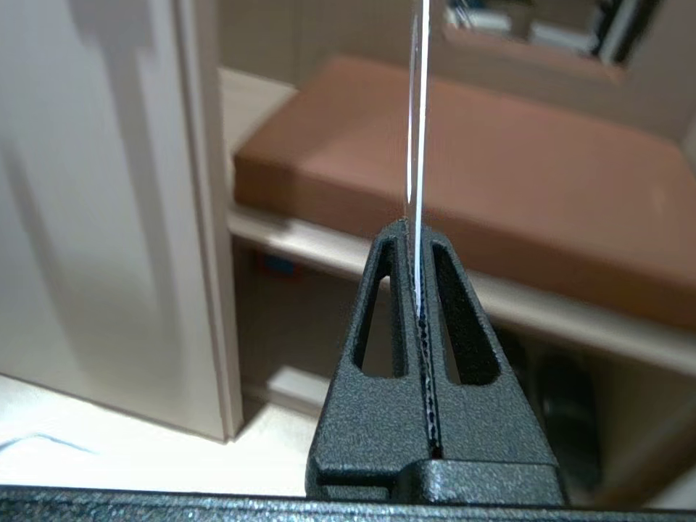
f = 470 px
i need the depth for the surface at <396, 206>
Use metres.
about 0.615 m
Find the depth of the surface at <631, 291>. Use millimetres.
about 575 mm
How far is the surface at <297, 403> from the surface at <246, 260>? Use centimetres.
about 34.0 cm
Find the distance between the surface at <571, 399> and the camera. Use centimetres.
about 87.2 cm
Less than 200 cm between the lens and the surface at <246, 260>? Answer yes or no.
yes
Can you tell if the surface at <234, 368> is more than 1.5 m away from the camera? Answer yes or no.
no
